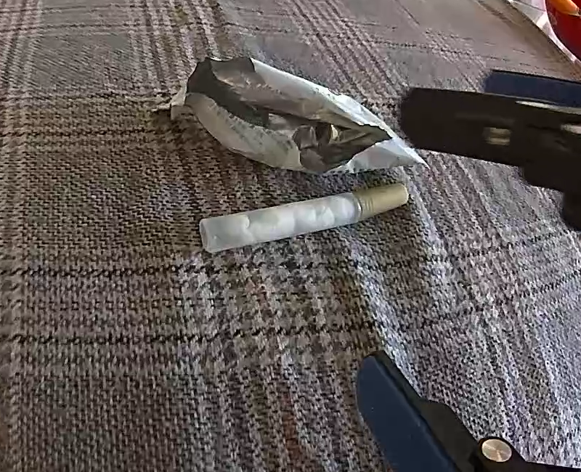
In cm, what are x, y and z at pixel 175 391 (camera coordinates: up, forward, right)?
(-5.2, 14.0, -3.7)

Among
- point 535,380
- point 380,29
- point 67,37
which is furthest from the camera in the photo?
point 380,29

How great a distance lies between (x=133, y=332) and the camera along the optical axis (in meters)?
0.15

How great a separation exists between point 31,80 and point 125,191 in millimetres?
98

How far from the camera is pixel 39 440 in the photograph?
11.6cm

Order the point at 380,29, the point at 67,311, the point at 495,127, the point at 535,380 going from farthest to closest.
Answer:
1. the point at 380,29
2. the point at 535,380
3. the point at 67,311
4. the point at 495,127

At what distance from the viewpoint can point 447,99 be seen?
0.392 ft

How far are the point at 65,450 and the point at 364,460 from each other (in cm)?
10.2

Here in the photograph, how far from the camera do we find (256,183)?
7.92 inches

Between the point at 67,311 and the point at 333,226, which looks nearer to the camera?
the point at 67,311

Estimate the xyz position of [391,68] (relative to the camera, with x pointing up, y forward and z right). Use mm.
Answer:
(116, 298, 76)

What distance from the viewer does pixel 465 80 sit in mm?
325

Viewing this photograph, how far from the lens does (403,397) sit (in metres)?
0.10

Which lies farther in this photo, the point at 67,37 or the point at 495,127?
the point at 67,37

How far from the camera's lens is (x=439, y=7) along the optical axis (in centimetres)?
41.4

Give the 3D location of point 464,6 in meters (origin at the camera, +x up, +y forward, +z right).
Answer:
(0.257, 0.446, 0.218)

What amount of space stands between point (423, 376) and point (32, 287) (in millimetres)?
156

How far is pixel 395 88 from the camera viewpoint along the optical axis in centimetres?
28.4

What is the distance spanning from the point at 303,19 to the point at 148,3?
11.3 cm

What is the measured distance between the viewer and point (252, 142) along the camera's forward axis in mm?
190

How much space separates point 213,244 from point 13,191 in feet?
0.29

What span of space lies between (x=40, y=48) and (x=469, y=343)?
0.28 metres

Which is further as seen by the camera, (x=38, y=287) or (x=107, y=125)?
(x=107, y=125)
